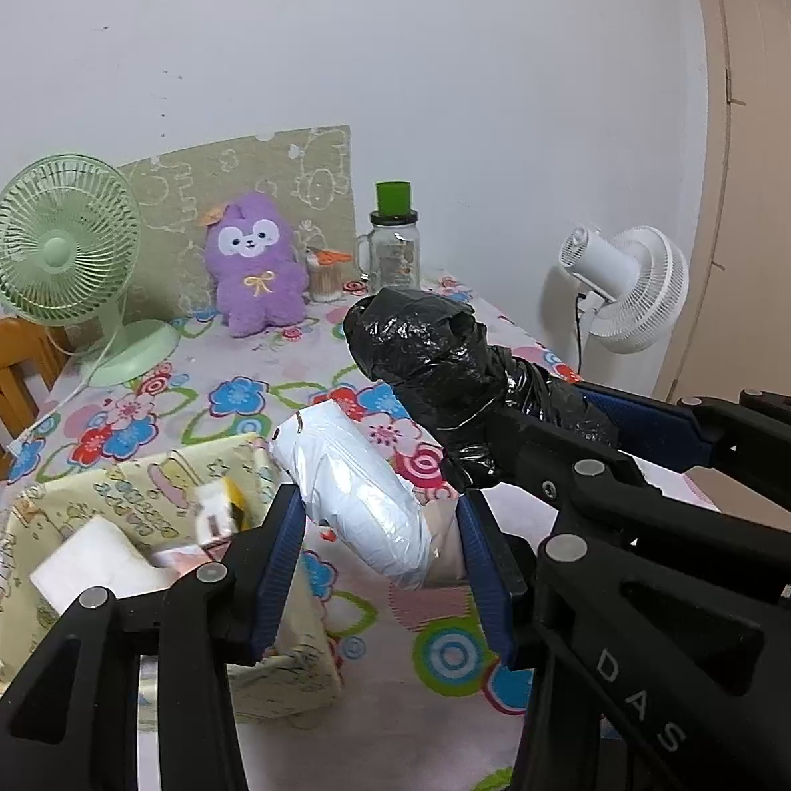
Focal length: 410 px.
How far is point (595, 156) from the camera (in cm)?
73.2
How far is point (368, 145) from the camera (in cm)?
60.8
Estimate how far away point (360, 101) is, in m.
0.559
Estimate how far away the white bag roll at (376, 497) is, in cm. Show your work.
Actual size ≈ 2.6 cm
Endpoints: (341, 541), (396, 473)
Size in pixels = √((396 - 341)² + (541 - 473)²) = 87 px
Distance from the camera = focal length · actual size / size in pixels = 410 · 2.6 / 87 = 12.3 cm
